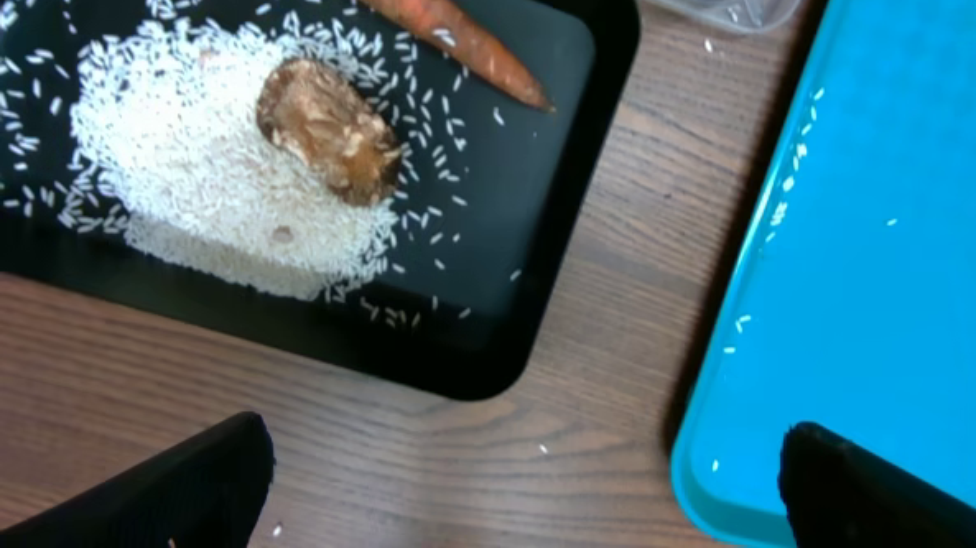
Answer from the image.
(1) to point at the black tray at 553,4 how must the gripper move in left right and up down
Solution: Adjust 1.2 centimetres right and 6.7 centimetres up.
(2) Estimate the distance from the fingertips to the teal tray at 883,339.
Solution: roughly 26.8 centimetres
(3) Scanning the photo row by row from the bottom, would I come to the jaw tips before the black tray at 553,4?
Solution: Yes.
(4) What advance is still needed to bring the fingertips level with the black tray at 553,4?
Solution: About 19.3 centimetres.
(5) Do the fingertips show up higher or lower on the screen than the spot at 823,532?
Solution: In the frame, the fingertips appear higher than the spot at 823,532.
